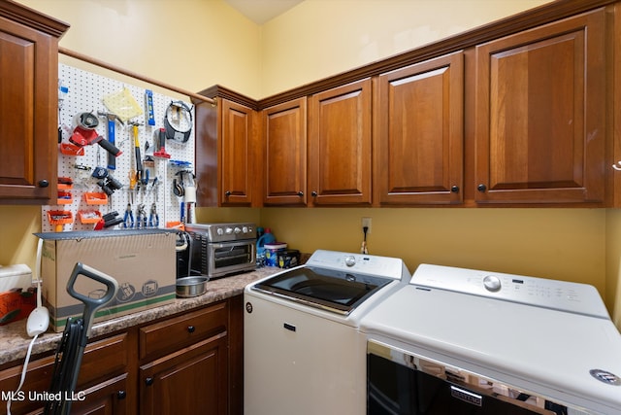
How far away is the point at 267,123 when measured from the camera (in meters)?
2.18

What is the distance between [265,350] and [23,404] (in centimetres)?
94

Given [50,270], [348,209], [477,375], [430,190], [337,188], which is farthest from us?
[348,209]

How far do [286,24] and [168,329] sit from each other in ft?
8.46

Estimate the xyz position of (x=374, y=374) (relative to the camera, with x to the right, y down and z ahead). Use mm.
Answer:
(253, 665, 1115)

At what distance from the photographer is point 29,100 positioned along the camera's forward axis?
1189 millimetres

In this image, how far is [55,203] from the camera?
4.17 ft

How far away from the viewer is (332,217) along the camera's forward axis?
2.23 m

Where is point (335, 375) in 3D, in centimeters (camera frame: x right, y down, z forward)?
(11, 74, 124)

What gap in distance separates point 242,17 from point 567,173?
8.90 ft

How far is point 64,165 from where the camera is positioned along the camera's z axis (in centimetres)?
153

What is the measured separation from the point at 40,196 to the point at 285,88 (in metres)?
1.94

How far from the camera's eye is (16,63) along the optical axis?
3.80 ft

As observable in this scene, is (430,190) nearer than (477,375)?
No

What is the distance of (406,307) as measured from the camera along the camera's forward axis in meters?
1.24

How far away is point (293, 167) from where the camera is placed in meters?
2.02

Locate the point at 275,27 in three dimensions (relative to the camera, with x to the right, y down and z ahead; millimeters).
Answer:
(-332, -1682, 2623)

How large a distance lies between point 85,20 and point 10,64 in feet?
2.31

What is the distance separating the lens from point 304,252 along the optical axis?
2408mm

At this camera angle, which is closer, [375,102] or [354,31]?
[375,102]

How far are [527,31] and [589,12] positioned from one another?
194mm

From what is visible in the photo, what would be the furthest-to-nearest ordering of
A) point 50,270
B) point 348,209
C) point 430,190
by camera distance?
point 348,209, point 430,190, point 50,270

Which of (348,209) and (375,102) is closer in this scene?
(375,102)
